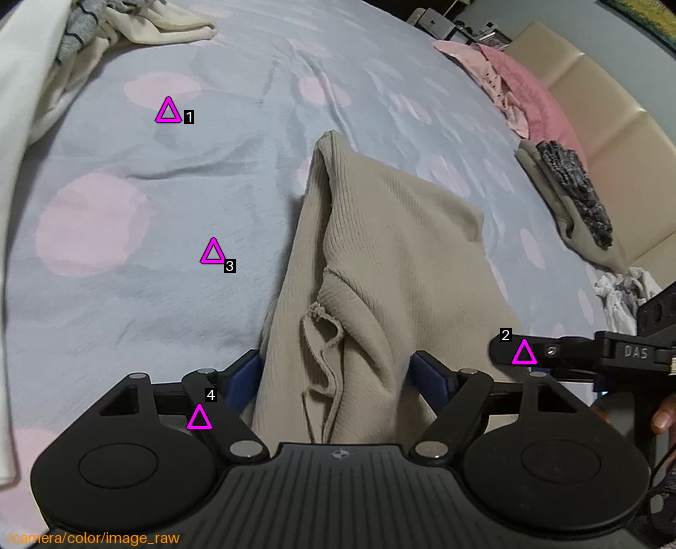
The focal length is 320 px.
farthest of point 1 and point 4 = Point 1
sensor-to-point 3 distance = 161 mm
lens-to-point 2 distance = 162 mm
